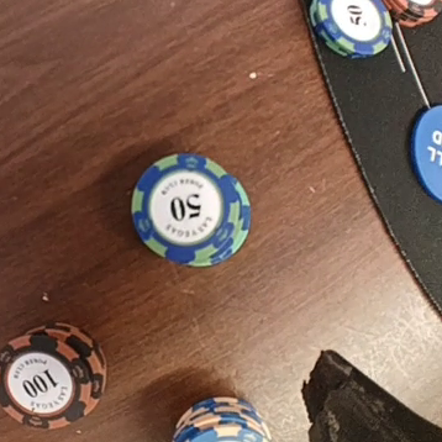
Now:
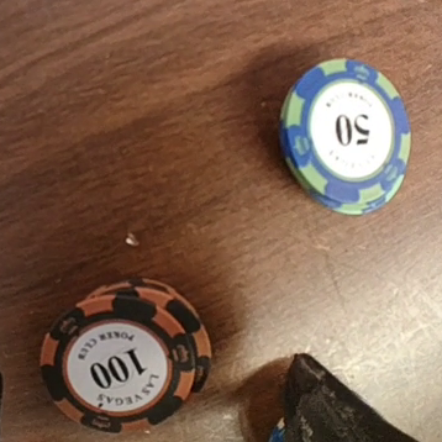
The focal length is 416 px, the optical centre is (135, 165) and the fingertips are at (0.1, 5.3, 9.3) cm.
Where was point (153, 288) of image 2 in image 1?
[59, 328]
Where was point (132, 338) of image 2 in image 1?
[46, 363]
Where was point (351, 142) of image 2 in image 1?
[184, 217]
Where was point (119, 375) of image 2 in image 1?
[41, 388]
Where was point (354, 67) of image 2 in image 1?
[185, 159]
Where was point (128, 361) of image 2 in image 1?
[45, 378]
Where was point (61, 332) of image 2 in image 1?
[0, 361]
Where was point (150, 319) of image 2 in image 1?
[54, 349]
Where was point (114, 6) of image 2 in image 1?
[18, 134]
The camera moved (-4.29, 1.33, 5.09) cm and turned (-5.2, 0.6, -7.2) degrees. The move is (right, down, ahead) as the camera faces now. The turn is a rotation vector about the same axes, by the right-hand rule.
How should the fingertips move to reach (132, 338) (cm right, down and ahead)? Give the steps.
Match in image 1: (46, 363)
Lens distortion: too large to triangulate
Depth by eye ≈ 9.8 cm
Right of the camera ≈ -0.1 cm
Down from the camera ≈ 4.3 cm
From the fingertips = (right, down, depth) - fingertips = (-0.1, 4.3, 9.8) - (0.1, 5.3, 9.3) = (-0.2, -1.0, 0.5) cm
Would closing now pinch that exact spot? maybe
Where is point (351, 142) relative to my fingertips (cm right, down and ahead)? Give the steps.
Match in image 1: (184, 217)
Lens distortion: too large to triangulate
Depth by eye ≈ 10.1 cm
Right of the camera ≈ 5.8 cm
Down from the camera ≈ -0.6 cm
From the fingertips = (right, down, depth) - fingertips = (5.8, -0.6, 10.1) - (0.1, 5.3, 9.3) = (5.7, -5.9, 0.8) cm
Would closing now pinch that exact spot? no
